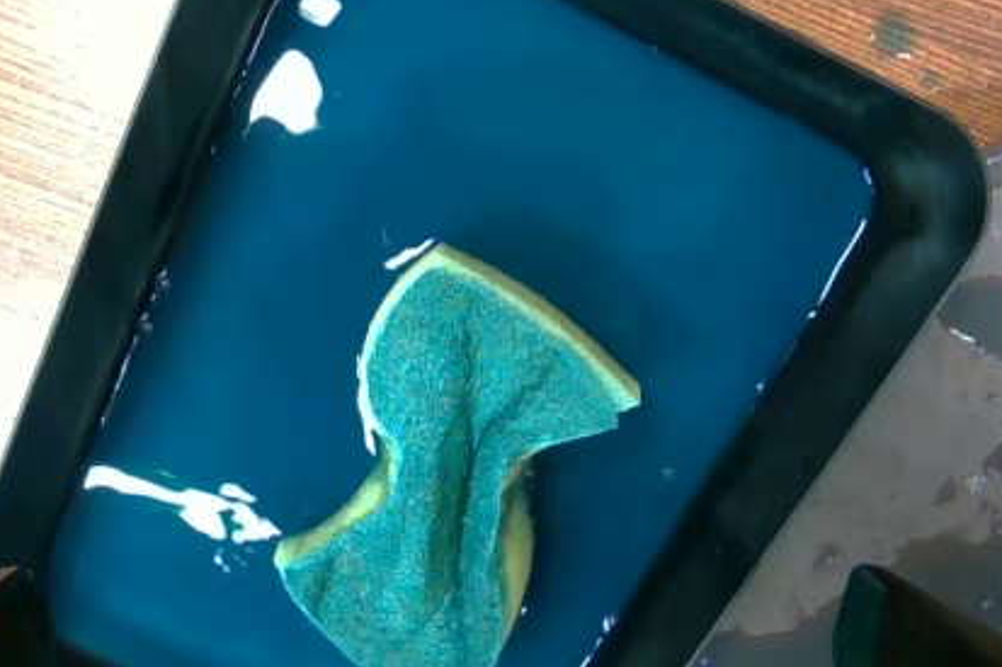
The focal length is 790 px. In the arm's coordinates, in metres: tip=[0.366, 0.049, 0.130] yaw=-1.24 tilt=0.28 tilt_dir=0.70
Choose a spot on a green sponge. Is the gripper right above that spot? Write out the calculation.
Green sponge: pixel (488, 382)
Spot straight below the gripper: (488, 384)
Offset right in the image ~ 0.000 m
Offset up in the image ~ 0.001 m
Image right, in the arm's axes = (cos(yaw), sin(yaw)) = (cos(-1.24), sin(-1.24)) = (0.325, -0.946)
Image up, in the arm's axes = (-sin(yaw), cos(yaw)) = (0.946, 0.325)
Move = offset right * image right + offset up * image up = 0.000 * (0.325, -0.946) + 0.001 * (0.946, 0.325) = (0.001, 0.000) m
New position = tip + move = (0.366, 0.049) + (0.001, 0.000) = (0.367, 0.049) m
Length of the move = sqrt(0.001**2 + 0.000**2) = 0.001 m
Lined up (within 0.02 m)? 0.001 < 0.02, so yes
